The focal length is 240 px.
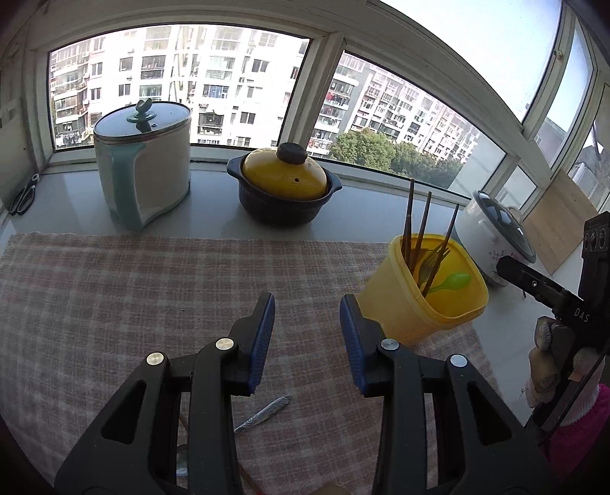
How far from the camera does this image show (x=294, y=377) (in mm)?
238

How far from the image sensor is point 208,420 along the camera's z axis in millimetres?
43

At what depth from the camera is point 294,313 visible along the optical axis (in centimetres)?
29.7

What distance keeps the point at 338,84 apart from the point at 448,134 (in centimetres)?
40.6

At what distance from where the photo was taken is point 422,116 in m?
0.526

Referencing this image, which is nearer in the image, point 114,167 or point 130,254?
point 114,167

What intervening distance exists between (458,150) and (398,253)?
687 millimetres

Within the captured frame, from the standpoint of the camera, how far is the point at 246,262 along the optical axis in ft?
1.077

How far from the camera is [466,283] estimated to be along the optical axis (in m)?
0.255

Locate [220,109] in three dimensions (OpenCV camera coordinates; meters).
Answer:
(-0.182, -0.280, 0.423)

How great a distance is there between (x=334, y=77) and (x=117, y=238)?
51.2 centimetres

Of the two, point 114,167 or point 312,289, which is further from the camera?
point 312,289

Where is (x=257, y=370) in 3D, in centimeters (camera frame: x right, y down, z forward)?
(-1.7, 4.7, 7.4)

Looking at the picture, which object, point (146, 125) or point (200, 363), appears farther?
point (146, 125)

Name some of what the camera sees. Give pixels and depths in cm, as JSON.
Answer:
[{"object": "yellow-lidded pot", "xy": [284, 190], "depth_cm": 33.8}, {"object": "checked mat", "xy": [153, 282], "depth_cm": 25.7}, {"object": "white cooker", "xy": [143, 164], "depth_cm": 23.8}, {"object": "metal handle", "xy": [263, 414], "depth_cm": 19.7}]

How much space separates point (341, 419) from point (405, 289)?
0.563ft

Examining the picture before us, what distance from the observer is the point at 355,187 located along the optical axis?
58.8cm

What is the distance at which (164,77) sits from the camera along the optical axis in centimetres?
32.5
